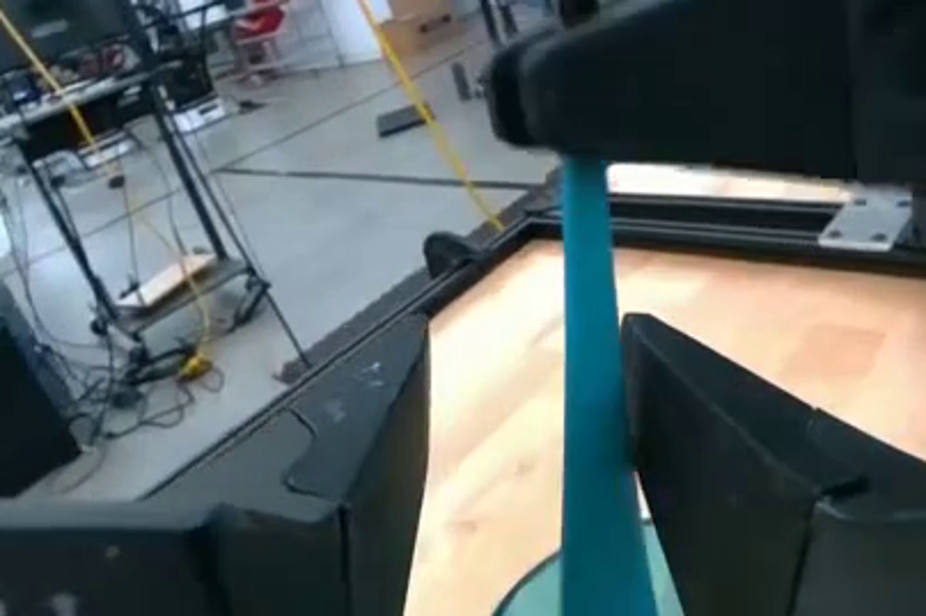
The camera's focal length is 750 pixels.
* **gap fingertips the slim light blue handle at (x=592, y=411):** 1.6 centimetres
